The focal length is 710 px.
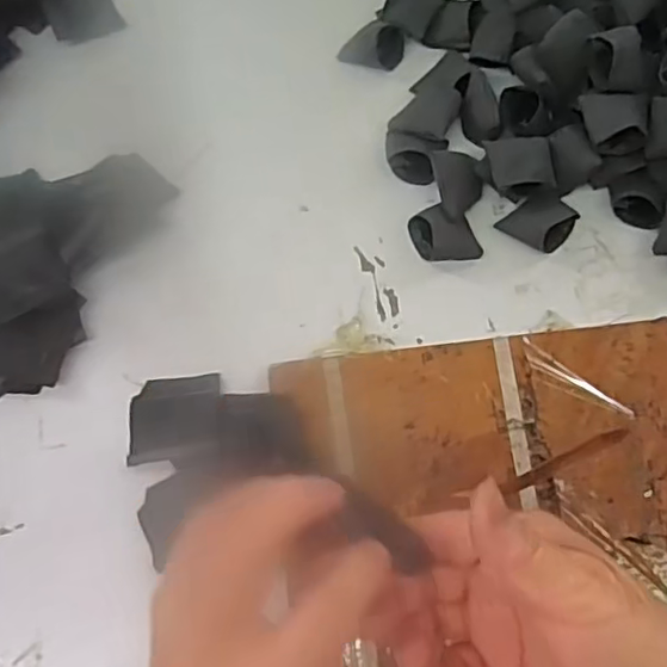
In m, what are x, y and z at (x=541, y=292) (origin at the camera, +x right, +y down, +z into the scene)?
(0.131, -0.026, 0.439)

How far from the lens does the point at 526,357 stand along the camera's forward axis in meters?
0.417

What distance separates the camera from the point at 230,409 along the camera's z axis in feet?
1.403

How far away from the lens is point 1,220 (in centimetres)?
45.0

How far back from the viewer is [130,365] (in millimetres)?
441

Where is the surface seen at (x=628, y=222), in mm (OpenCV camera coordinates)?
(190, -71, 443)

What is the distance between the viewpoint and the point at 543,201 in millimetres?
436

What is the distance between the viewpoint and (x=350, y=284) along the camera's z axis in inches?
17.64

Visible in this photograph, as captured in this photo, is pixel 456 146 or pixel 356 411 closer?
pixel 356 411

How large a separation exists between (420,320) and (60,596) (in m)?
0.257

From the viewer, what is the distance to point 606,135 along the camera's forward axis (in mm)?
406

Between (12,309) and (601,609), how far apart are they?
1.155ft

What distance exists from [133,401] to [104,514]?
0.065 m

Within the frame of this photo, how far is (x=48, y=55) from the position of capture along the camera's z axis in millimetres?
503

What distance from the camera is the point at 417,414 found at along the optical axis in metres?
0.413

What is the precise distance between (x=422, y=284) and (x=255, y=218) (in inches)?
4.56

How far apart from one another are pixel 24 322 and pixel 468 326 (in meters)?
0.265

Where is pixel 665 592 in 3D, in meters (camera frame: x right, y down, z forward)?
(0.180, 0.140, 0.382)

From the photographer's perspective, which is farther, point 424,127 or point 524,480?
point 424,127

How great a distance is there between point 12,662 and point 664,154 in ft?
1.534
